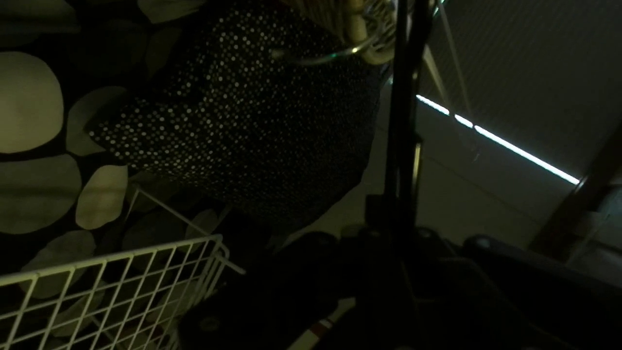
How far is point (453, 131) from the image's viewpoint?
111.2 centimetres

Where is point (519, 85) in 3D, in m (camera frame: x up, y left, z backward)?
(0.259, -0.585, -1.017)

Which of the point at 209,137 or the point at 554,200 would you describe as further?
the point at 554,200

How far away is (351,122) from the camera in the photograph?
0.670 m

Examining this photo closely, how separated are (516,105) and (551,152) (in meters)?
0.167

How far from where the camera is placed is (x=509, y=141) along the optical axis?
41.39 inches

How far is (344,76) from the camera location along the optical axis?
57.4cm

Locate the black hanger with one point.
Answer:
(406, 97)

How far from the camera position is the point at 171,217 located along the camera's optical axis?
63.0cm

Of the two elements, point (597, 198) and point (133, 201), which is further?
point (597, 198)

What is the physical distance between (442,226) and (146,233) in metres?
0.898

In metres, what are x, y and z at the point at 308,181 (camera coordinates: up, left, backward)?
(-0.010, 0.011, -0.681)

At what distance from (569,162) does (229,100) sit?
1.001 m

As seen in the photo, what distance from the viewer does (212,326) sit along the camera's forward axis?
0.274 feet

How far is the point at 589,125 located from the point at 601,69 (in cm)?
14.5

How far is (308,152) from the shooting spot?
0.623m

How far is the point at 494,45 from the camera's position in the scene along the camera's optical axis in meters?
1.022

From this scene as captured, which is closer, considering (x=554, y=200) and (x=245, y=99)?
(x=245, y=99)
